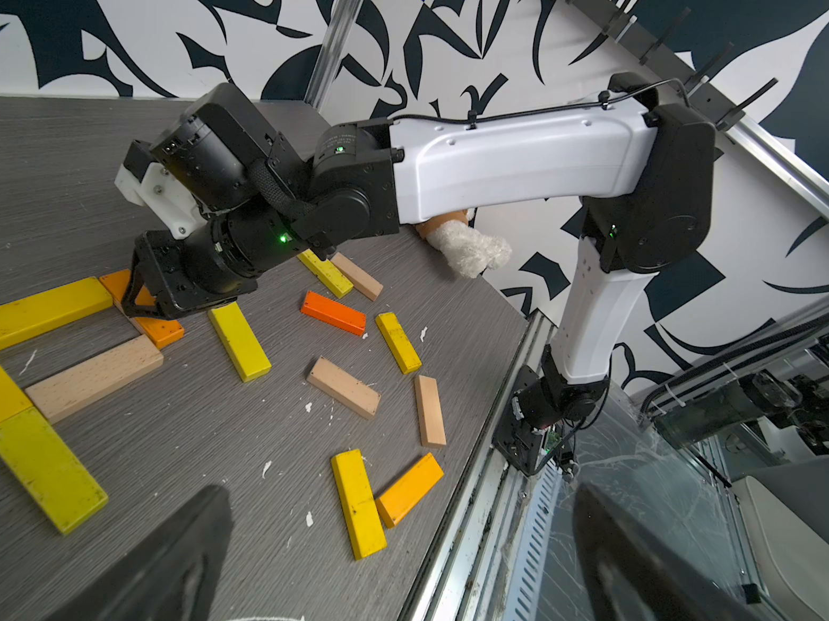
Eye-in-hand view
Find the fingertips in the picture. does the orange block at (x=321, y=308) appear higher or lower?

higher

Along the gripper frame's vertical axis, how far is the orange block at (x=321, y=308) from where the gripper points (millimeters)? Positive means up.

-129

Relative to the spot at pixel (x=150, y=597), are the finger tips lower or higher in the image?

higher

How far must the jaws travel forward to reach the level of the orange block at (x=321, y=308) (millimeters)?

362

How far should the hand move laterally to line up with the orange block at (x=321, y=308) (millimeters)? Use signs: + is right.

-94

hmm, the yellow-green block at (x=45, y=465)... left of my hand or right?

left

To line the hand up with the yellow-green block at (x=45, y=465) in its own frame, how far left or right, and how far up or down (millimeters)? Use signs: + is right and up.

-245, -119

